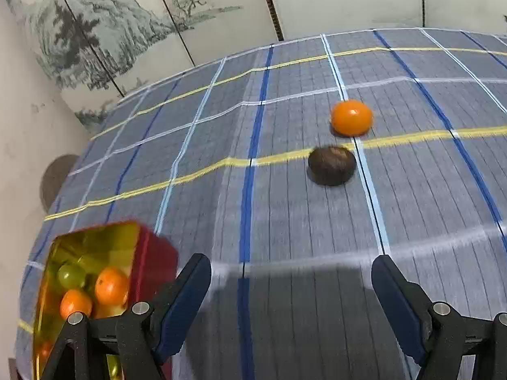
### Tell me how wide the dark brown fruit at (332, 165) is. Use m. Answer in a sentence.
The estimated width of the dark brown fruit at (332, 165) is 0.040 meters.

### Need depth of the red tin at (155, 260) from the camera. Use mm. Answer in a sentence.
The distance from the camera to the red tin at (155, 260) is 169 millimeters.

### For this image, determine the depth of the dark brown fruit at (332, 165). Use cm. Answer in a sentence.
The dark brown fruit at (332, 165) is at a depth of 18.7 centimeters.

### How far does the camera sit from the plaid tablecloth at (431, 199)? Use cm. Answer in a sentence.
Along the camera's viewing axis, the plaid tablecloth at (431, 199) is 17.3 centimeters out.

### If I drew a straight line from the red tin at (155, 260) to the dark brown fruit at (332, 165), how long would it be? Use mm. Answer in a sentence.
The Euclidean distance from the red tin at (155, 260) to the dark brown fruit at (332, 165) measures 157 millimeters.

